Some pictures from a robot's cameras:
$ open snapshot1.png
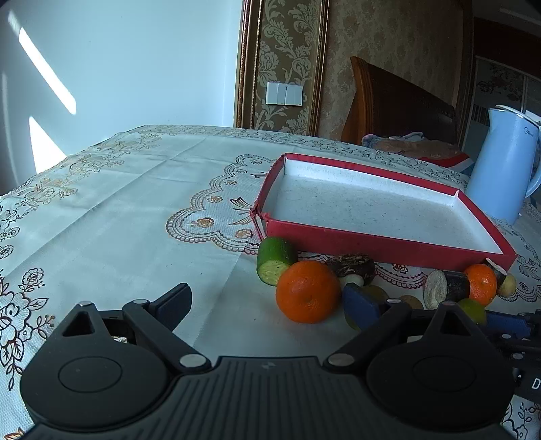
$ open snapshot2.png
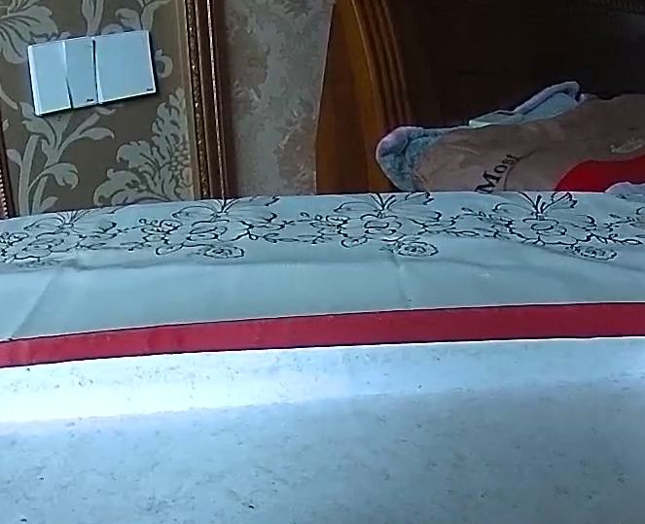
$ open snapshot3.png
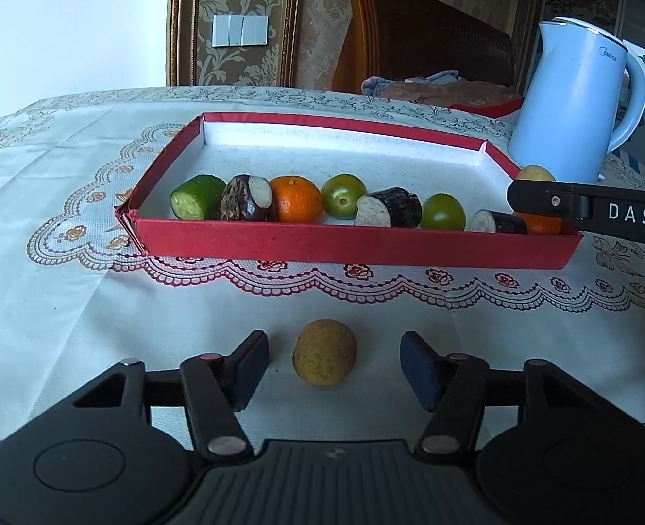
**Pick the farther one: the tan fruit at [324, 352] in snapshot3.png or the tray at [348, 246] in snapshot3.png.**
tray

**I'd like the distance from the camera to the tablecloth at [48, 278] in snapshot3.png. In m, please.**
0.183

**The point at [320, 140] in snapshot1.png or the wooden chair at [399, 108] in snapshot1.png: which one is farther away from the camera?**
wooden chair at [399, 108] in snapshot1.png

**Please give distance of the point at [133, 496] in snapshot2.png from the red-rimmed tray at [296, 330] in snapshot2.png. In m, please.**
0.089

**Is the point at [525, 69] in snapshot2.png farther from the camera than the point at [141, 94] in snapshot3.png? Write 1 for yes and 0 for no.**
1

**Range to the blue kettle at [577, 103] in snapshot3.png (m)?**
0.354

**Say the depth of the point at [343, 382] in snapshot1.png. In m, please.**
0.051

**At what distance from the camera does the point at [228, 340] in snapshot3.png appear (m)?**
0.172

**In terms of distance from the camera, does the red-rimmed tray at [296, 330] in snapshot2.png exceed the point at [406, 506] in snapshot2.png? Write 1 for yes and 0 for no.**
1

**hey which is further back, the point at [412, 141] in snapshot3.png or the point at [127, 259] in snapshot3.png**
point at [412, 141] in snapshot3.png

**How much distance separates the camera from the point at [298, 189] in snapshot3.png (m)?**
0.226

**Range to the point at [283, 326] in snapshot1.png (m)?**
0.163

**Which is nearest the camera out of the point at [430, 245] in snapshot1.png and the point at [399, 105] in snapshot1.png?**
point at [430, 245] in snapshot1.png

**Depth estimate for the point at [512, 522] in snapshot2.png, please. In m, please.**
0.214

